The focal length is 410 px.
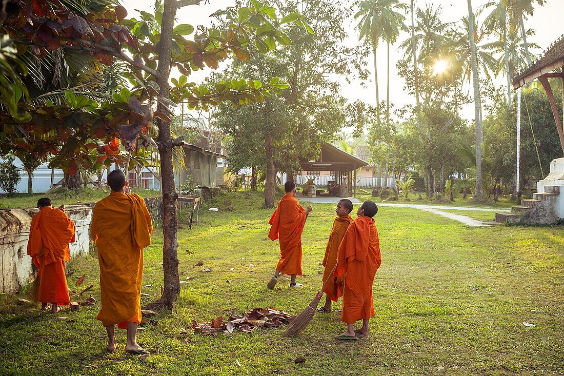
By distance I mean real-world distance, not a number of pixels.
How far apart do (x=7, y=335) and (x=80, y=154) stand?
2.35m

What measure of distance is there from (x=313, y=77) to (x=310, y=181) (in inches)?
465

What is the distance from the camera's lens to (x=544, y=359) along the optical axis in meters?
4.25

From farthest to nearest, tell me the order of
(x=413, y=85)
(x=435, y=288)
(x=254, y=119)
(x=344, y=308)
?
(x=413, y=85), (x=254, y=119), (x=435, y=288), (x=344, y=308)

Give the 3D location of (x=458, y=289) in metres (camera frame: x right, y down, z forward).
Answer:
(3.01, 1.72, 7.08)

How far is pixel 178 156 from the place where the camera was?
591 cm

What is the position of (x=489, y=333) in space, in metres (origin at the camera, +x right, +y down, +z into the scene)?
(2.51, 1.76, 5.01)

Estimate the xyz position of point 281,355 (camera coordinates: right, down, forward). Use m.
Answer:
(-0.01, 1.78, 4.41)

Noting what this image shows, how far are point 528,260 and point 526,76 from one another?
24.4 ft

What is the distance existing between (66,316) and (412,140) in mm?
28134

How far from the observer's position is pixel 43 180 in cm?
1978

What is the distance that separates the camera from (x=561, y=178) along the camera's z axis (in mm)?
13703

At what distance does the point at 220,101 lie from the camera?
6.10 metres

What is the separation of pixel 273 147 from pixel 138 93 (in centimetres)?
1765

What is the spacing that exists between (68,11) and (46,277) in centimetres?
359

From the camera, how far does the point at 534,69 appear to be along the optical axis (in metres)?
13.1

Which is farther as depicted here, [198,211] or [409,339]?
[198,211]

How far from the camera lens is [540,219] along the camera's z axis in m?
13.7

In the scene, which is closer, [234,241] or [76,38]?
[76,38]

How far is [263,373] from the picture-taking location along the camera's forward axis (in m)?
4.01

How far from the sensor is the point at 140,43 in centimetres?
570

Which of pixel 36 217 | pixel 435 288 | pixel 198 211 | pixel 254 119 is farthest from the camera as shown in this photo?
pixel 254 119
